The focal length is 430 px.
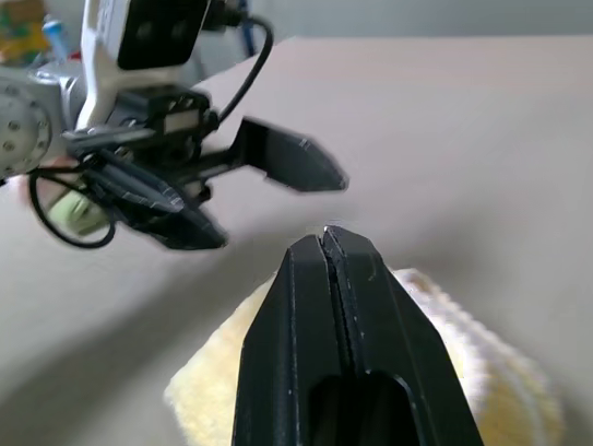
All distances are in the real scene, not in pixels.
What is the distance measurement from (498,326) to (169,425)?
0.18 metres

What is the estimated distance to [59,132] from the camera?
25.2 centimetres

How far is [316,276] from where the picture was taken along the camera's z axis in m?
0.07

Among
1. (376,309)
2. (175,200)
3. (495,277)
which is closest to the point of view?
(376,309)

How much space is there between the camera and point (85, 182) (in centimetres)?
20.3

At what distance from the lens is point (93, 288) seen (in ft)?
1.14

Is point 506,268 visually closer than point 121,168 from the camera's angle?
No

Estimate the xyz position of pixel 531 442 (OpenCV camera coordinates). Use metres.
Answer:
(0.092, 0.086, 0.170)

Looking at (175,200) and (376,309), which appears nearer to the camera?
(376,309)

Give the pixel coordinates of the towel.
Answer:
[463, 364]

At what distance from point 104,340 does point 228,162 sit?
0.521 ft

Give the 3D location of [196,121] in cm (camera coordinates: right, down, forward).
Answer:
(-5.2, -5.2, 21.9)

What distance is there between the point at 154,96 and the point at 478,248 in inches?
8.62

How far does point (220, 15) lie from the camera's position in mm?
207

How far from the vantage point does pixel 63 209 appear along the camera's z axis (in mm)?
415

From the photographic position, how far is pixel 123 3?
0.17 metres

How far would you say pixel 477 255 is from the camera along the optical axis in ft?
0.92

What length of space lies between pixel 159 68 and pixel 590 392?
0.25 metres
